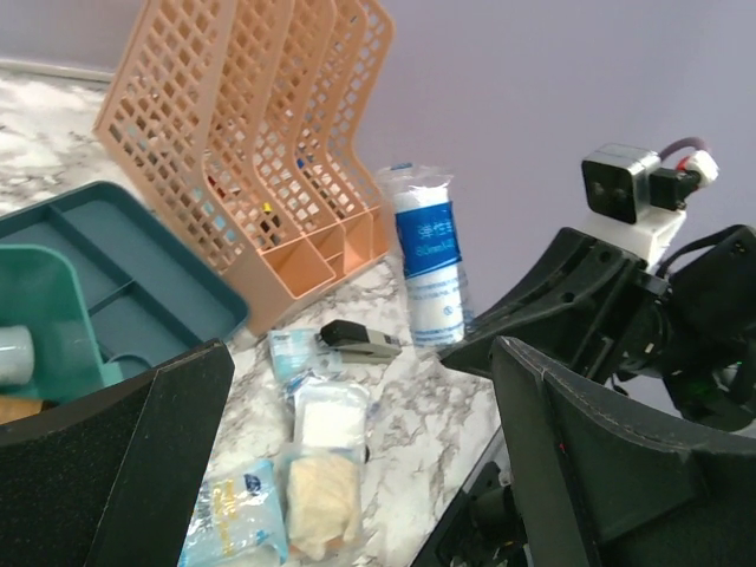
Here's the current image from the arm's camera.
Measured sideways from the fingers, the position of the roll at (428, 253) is 1.2 in right.
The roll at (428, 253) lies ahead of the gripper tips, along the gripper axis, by 3.4 in.
